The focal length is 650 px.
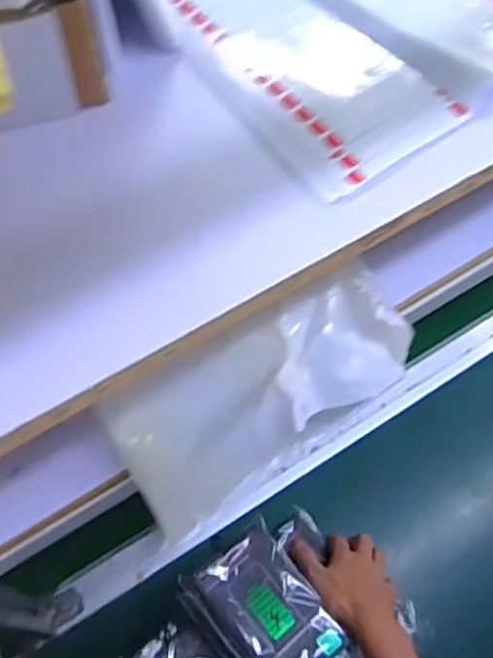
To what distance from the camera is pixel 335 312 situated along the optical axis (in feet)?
1.48

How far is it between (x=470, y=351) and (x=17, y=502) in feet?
1.88

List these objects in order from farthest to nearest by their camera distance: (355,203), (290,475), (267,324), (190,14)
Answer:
(290,475), (267,324), (190,14), (355,203)

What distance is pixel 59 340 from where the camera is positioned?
28.6 cm

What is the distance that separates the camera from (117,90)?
33.0 centimetres

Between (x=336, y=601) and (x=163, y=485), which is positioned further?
(x=336, y=601)

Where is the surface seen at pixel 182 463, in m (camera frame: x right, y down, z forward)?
(-0.045, 0.094, 0.449)

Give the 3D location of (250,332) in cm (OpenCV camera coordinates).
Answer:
(0.3, 0.3, 44.1)

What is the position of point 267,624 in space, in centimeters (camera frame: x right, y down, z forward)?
(1.8, 25.9, 55.6)

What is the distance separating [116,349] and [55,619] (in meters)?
0.48

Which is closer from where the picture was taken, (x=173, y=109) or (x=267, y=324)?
(x=173, y=109)

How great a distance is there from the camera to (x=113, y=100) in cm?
32.7

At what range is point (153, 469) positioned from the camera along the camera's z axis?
0.46 m

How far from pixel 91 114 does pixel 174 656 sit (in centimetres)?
46.8

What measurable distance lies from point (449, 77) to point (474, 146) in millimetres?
39

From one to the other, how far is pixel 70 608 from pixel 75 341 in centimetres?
48.0

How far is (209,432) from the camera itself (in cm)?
44.4

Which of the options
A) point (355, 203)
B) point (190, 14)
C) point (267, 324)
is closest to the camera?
point (355, 203)

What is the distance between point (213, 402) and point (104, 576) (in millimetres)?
352

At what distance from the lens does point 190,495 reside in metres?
0.45

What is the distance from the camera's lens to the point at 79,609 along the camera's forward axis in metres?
0.66

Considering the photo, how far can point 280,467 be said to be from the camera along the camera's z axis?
746 mm

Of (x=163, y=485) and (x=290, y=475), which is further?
(x=290, y=475)
